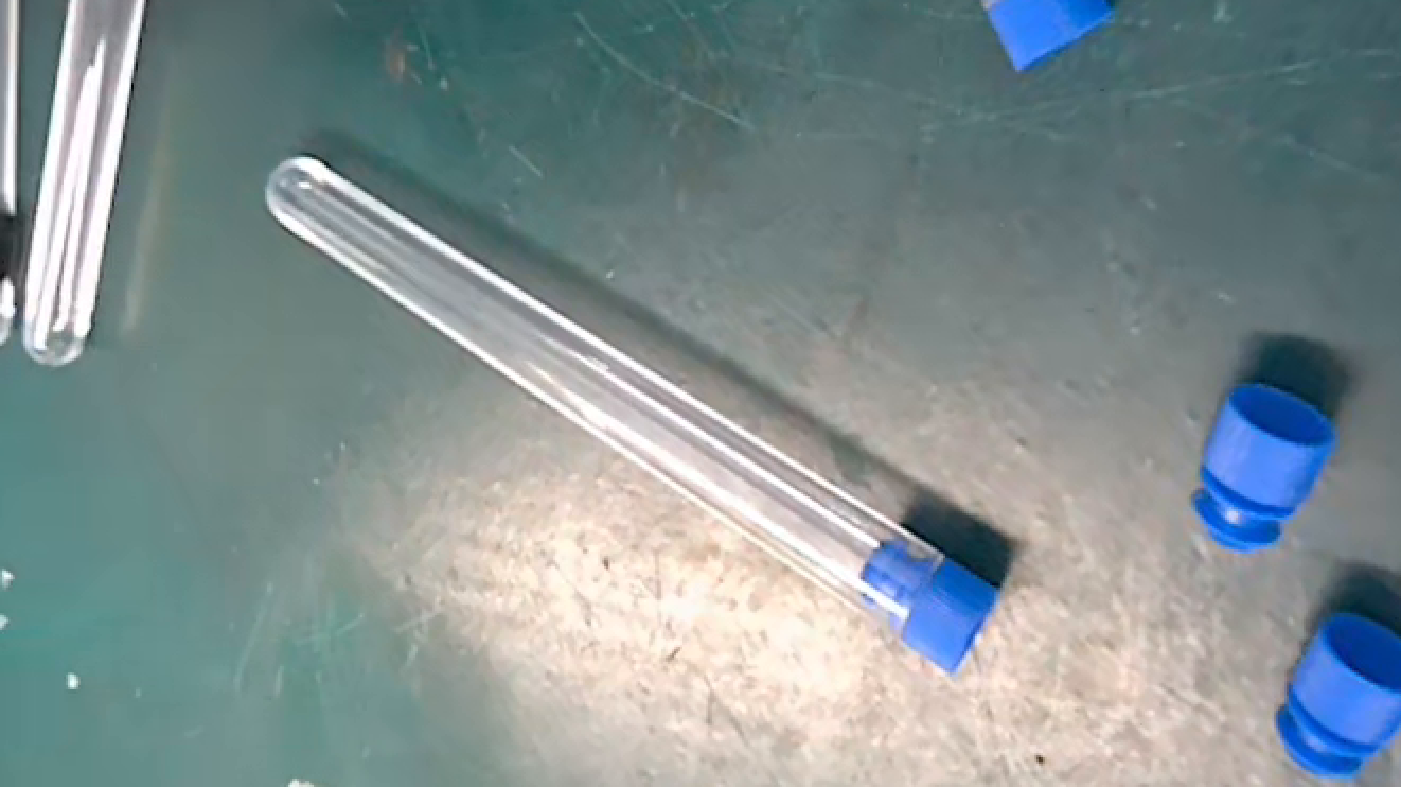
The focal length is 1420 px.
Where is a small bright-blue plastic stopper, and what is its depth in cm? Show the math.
Pixel: (1264, 455)
Endpoints: (1219, 544), (1294, 395)
Span in pixels = sqrt((1294 - 1219)^2 + (544 - 395)^2) = 167 px
Actual span ≈ 2.3 cm
Distance = focal length * actual span / span in pixels = 1420 * 2.3 / 167 = 19.6 cm
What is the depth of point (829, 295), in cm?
24.5
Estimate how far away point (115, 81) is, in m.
0.320
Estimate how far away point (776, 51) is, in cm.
24.2
